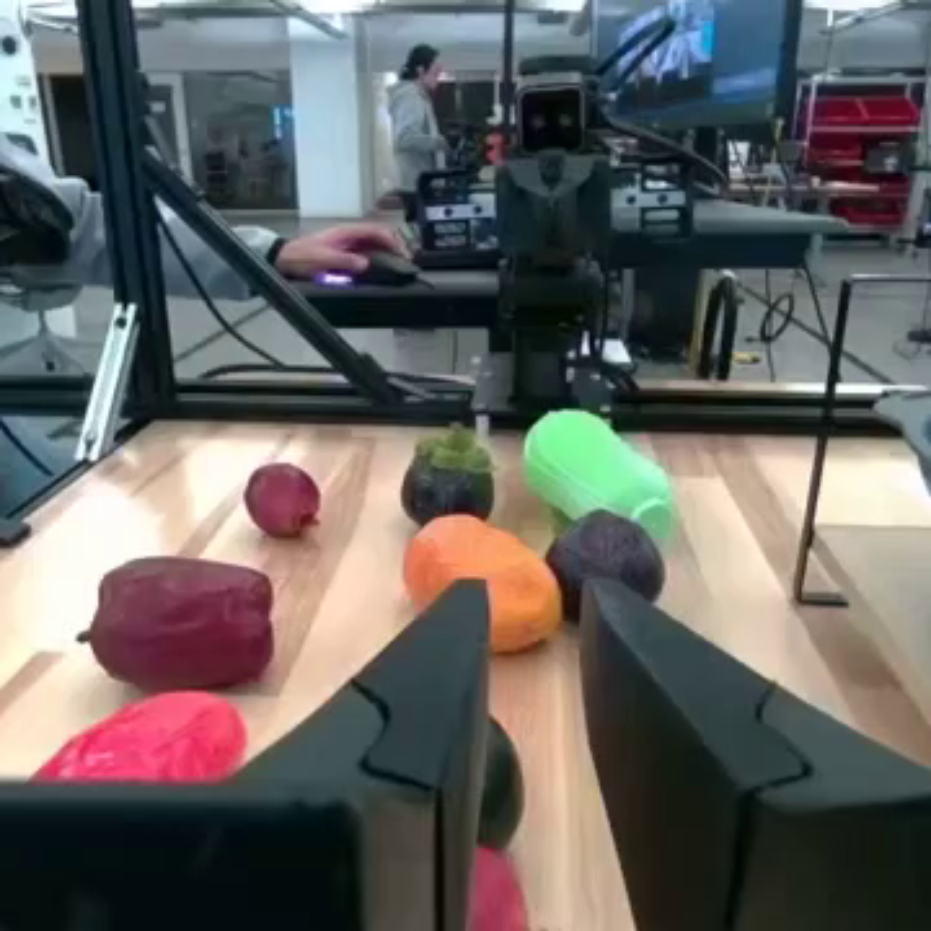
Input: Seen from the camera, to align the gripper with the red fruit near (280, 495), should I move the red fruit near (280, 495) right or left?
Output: Right.
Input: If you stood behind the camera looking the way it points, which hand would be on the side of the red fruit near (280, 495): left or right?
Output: Left.
